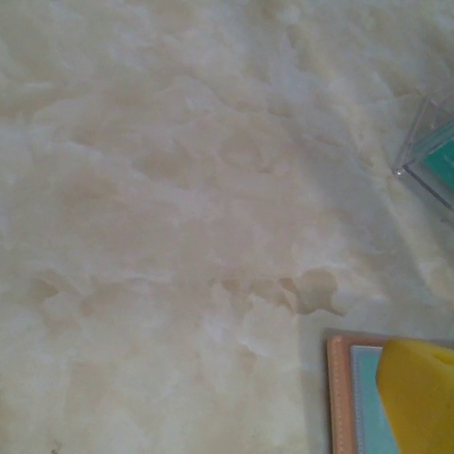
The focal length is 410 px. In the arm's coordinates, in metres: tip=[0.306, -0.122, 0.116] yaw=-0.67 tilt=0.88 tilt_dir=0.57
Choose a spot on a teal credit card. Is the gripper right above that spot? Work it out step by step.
Teal credit card: pixel (376, 439)
Where the gripper would land: (90, 358)
Offset right in the image: about 0.150 m
Offset up in the image: about -0.038 m
Image right, in the arm's axes = (cos(yaw), sin(yaw)) = (cos(-0.67), sin(-0.67)) = (0.784, -0.621)
Image up, in the arm's axes = (-sin(yaw), cos(yaw)) = (0.621, 0.784)
Move = offset right * image right + offset up * image up = 0.150 * (0.784, -0.621) + (-0.038) * (0.621, 0.784) = (0.094, -0.123) m
New position = tip + move = (0.306, -0.122) + (0.094, -0.123) = (0.400, -0.245) m
Length of the move = sqrt(0.094^2 + (-0.123)^2) = 0.155 m
Lined up (within 0.02 m)? 0.155 >= 0.02, so no
